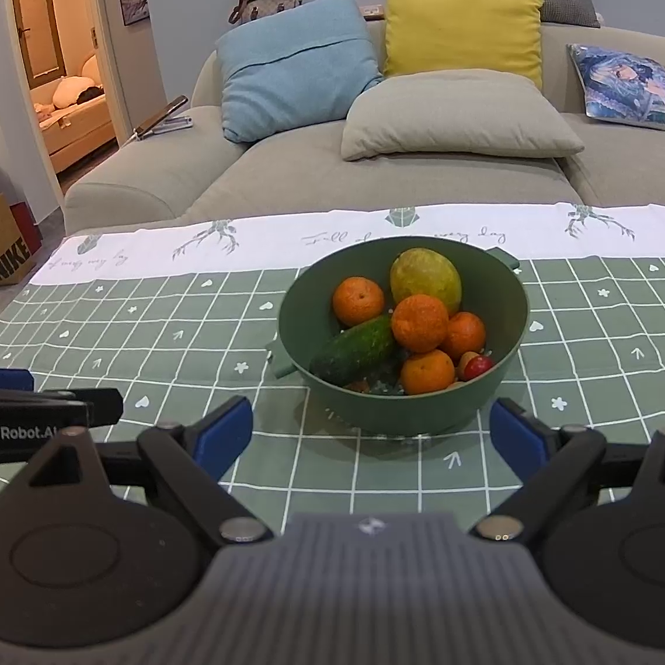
After a quarter turn to the right, which edge would the green colander bowl at 493,292 be closer to, the bottom or top? Answer: bottom
If each half of the frame held a separate inventory, which half's inventory, right or left, would be missing the green colander bowl at 493,292? Answer: left
